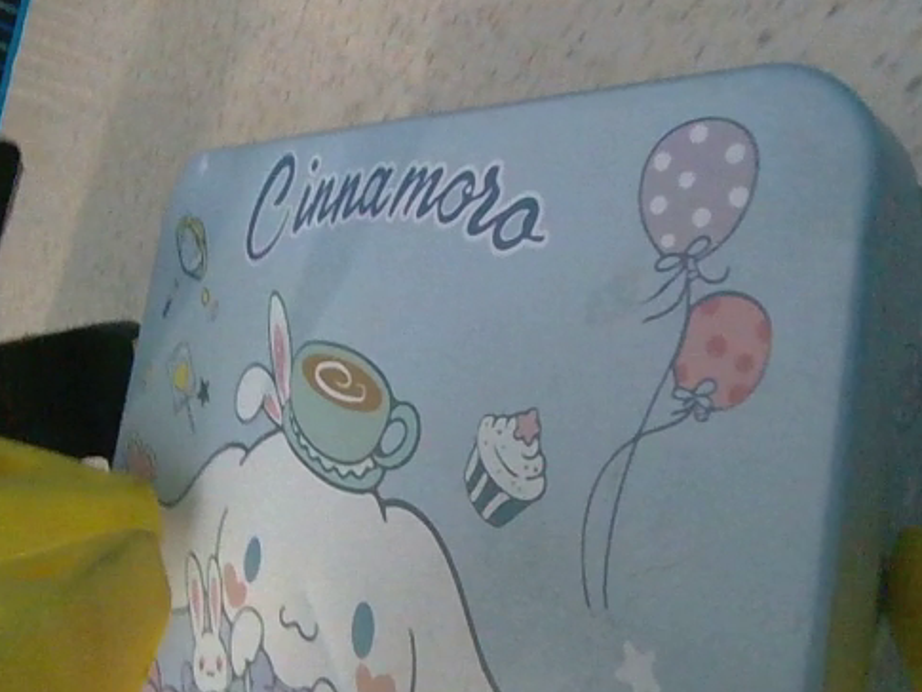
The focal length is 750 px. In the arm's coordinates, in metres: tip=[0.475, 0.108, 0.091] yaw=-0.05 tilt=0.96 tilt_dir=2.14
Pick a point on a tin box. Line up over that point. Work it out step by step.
Tin box: pixel (527, 396)
Spot straight below the gripper: (524, 565)
Offset right in the picture ≈ 0.001 m
Offset up in the picture ≈ 0.021 m
Picture right, in the arm's axes = (cos(yaw), sin(yaw)) = (cos(-0.05), sin(-0.05)) = (0.999, -0.050)
Picture up, in the arm's axes = (-sin(yaw), cos(yaw)) = (0.050, 0.999)
Move = offset right · picture right + offset up · picture up = 0.001 · (0.999, -0.050) + 0.021 · (0.050, 0.999) = (0.002, 0.021) m
Target = tip + move = (0.475, 0.108) + (0.002, 0.021) = (0.477, 0.129) m
Length of the move = √(0.002² + 0.021²) = 0.021 m
Lined up before moving (within 0.02 m)? 0.021 ≥ 0.02, so no
